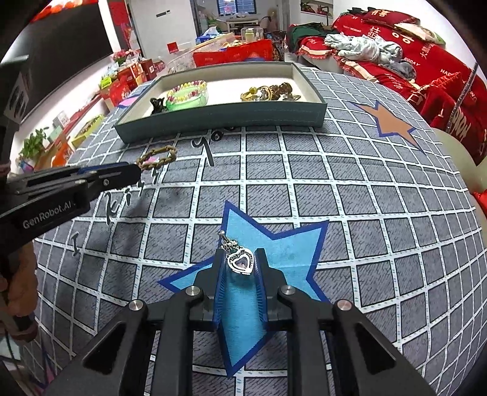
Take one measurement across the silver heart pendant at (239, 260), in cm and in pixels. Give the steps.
True size: about 1.8 cm
Edge pixels: (238, 273), (242, 247)
Size in the image = sqrt((242 - 238)^2 + (273 - 247)^2) = 26 px
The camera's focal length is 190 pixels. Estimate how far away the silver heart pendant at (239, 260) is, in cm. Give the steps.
Depth = focal length * true size / size in the image = 190 * 1.8 / 26 = 13.2 cm
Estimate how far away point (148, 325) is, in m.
0.058
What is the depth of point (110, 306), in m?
0.118
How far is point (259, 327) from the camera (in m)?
0.108
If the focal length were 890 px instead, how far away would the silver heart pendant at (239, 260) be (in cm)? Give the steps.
Depth = focal length * true size / size in the image = 890 * 1.8 / 26 = 61.6 cm
